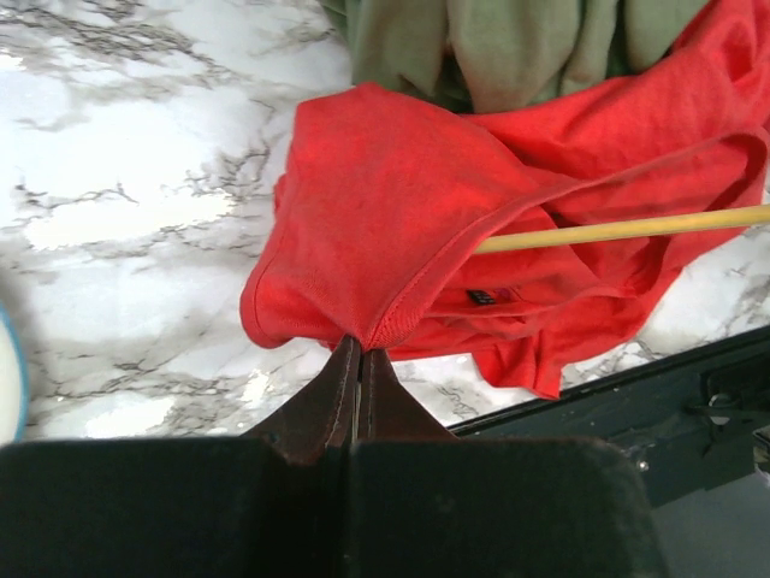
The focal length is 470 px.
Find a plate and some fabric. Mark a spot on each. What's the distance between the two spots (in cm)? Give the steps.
Plate: at (15, 388), depth ~ 26.9 cm
Fabric: at (503, 54), depth ~ 21.7 cm
Difference across the image ~ 31.6 cm
Depth difference = 26.9 - 21.7 = 5.2 cm
Straight-line distance = sqrt(difference across the image**2 + depth difference**2) = sqrt(31.6**2 + 5.2**2) = 32.0 cm
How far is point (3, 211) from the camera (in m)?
0.274
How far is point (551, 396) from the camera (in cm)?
37.9
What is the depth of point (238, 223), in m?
0.313
